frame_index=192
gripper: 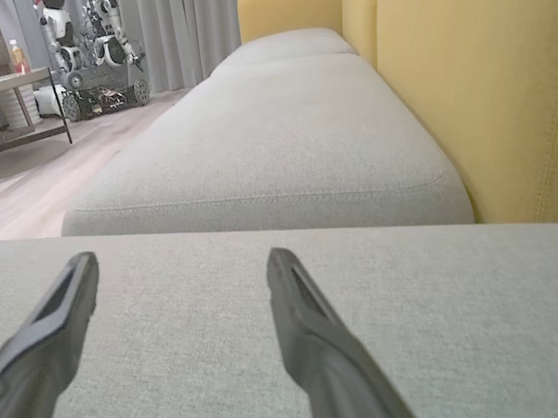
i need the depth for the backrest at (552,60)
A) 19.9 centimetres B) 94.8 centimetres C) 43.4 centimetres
C) 43.4 centimetres

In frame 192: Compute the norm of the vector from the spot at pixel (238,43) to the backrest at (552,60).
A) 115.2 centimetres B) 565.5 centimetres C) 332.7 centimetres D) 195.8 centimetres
C) 332.7 centimetres

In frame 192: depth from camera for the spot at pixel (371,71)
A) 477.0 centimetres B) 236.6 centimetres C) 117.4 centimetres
C) 117.4 centimetres

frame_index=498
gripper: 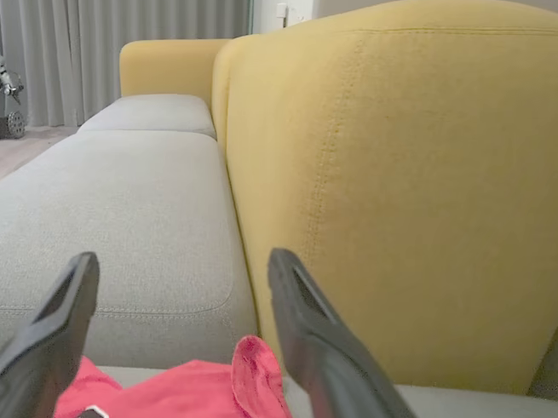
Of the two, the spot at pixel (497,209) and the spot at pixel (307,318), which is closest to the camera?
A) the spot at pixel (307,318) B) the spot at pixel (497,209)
A) the spot at pixel (307,318)

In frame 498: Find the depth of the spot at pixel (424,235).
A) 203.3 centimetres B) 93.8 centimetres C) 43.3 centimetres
C) 43.3 centimetres

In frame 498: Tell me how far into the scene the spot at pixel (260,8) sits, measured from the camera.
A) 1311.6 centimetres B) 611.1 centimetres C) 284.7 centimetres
C) 284.7 centimetres

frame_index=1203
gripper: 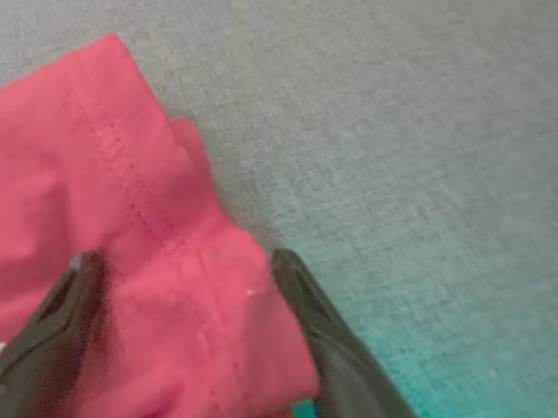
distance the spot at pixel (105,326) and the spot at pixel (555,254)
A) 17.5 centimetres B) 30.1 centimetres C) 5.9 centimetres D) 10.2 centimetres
D) 10.2 centimetres

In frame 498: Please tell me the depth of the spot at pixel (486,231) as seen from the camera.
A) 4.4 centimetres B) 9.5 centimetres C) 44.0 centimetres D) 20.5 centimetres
C) 44.0 centimetres

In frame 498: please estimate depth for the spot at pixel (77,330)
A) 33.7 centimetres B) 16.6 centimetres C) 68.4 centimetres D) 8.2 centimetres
D) 8.2 centimetres

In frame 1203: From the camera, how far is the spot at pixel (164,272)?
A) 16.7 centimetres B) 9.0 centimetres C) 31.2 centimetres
B) 9.0 centimetres

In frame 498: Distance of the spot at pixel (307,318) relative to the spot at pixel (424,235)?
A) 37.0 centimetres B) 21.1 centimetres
A) 37.0 centimetres

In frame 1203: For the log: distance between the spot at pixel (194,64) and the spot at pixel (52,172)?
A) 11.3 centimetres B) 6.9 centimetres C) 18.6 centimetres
B) 6.9 centimetres

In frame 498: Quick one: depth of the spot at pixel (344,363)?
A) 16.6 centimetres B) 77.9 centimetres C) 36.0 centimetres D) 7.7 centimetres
D) 7.7 centimetres

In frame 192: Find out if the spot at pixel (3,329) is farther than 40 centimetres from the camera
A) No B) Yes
A) No

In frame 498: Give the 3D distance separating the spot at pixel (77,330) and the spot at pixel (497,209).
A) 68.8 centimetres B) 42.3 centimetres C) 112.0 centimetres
B) 42.3 centimetres

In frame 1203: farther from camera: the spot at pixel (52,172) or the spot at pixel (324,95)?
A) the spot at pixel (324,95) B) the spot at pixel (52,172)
A) the spot at pixel (324,95)

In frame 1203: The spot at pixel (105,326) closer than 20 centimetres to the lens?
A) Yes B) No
A) Yes

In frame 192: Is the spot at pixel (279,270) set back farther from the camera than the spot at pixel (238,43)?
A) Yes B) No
B) No

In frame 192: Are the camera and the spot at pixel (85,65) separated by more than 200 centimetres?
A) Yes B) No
A) Yes

